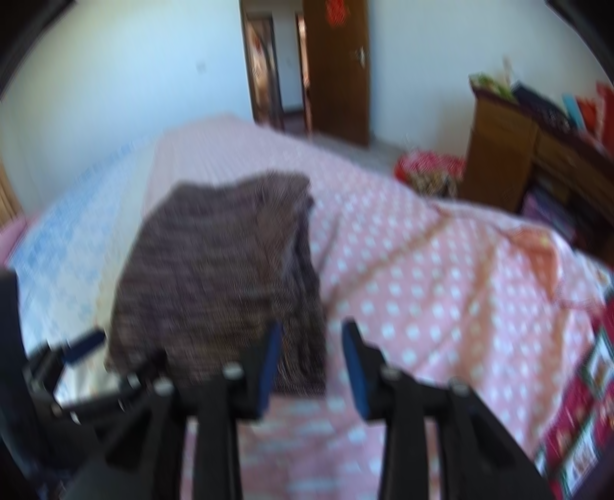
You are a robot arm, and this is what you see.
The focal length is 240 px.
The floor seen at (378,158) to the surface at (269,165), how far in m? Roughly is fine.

Measured point to point, the floor seen at (378,158) and the surface at (269,165) are 1.77 m apart.

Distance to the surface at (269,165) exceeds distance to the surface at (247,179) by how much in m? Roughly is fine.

Depth-wise, the surface at (269,165) exceeds the surface at (247,179) by 0.16 m.

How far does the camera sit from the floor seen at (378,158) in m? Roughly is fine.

Along the camera's viewing axis, the floor seen at (378,158) is 1.86 m out.

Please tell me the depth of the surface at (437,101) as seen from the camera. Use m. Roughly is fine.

As far as I can tell, the surface at (437,101) is 1.23 m from the camera.

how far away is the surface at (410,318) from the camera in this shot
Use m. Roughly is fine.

The surface at (410,318) lies at roughly 0.16 m from the camera.

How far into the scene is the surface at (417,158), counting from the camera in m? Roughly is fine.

The z-distance from the camera to the surface at (417,158) is 1.41 m.

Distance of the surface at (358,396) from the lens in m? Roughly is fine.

The estimated depth of the surface at (358,396) from the camera is 0.07 m.

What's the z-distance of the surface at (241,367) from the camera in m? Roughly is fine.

The depth at the surface at (241,367) is 0.08 m.

